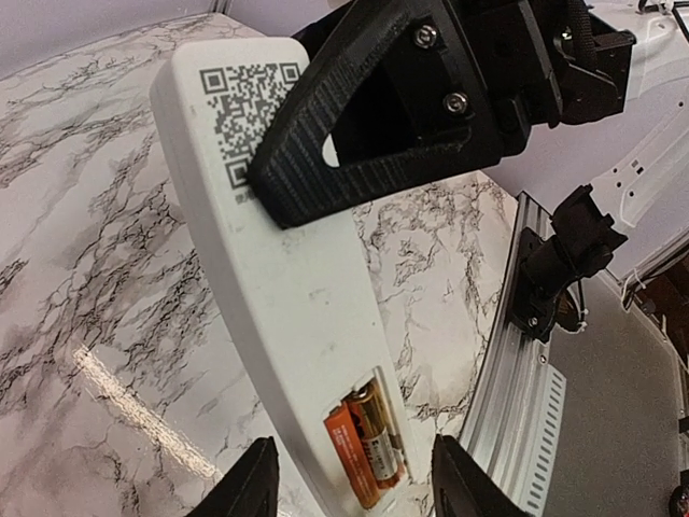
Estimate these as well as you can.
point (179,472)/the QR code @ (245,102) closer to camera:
the QR code @ (245,102)
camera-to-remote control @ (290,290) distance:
7.6 centimeters
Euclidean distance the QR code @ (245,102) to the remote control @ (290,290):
4.0 centimeters
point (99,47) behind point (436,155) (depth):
30.5 centimeters
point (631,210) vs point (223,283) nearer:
point (223,283)
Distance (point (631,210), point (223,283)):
39.9 centimeters
